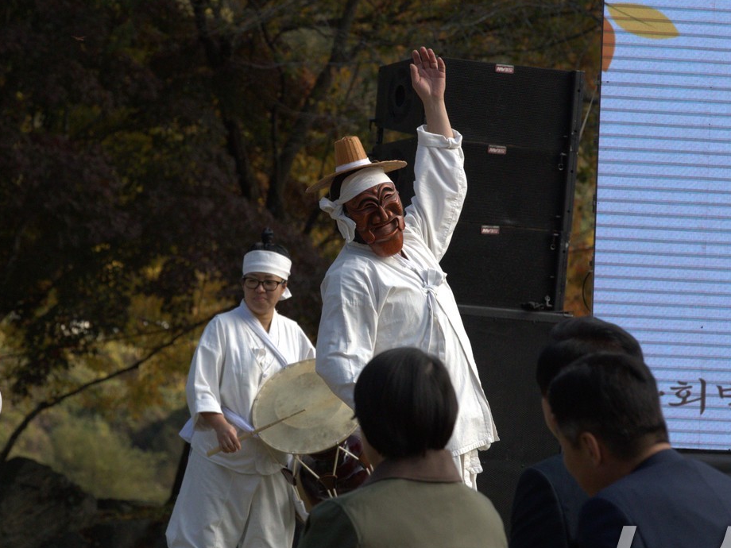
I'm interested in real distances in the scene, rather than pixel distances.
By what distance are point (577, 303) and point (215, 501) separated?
28.8 ft

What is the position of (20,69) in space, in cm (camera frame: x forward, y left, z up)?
(1661, 251, 149)

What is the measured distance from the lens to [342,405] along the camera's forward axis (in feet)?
30.0

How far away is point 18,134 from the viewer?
1647cm

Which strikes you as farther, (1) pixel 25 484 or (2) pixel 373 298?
(1) pixel 25 484

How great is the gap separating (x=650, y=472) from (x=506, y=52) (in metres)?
14.0

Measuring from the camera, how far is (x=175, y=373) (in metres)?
24.5

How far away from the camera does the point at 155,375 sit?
22.9 meters

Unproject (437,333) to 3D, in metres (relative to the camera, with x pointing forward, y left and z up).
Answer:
(7.95, -0.25, -0.21)

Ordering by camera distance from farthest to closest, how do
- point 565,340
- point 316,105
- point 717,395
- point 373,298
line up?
point 316,105
point 717,395
point 373,298
point 565,340

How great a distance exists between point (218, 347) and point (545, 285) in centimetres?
152

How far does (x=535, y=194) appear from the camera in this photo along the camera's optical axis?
10.4 meters

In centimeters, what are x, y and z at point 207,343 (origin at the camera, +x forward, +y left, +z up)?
(1040, 72, -32)

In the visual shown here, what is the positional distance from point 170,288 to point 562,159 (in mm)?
7610

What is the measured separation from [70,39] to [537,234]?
734 cm

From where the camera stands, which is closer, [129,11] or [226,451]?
[226,451]

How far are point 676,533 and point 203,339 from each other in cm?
686

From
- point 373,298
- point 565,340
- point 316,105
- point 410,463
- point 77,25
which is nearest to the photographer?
point 410,463

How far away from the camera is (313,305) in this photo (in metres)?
17.3

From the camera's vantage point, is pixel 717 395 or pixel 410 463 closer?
pixel 410 463

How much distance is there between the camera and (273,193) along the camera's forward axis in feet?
66.4

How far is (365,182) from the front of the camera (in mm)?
7995

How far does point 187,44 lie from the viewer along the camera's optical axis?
62.3 feet
